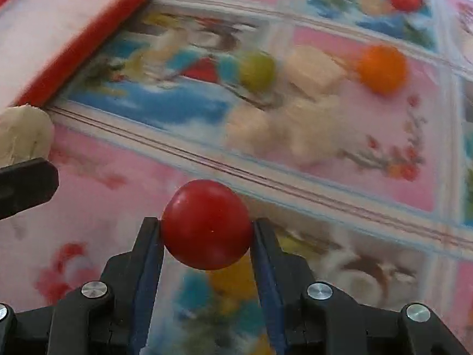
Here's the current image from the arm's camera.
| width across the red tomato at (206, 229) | 3.2cm |
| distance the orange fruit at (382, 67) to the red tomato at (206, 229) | 16.0cm |
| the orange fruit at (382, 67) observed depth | 19.0cm |
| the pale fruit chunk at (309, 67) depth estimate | 19.3cm |
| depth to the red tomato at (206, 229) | 10.7cm |
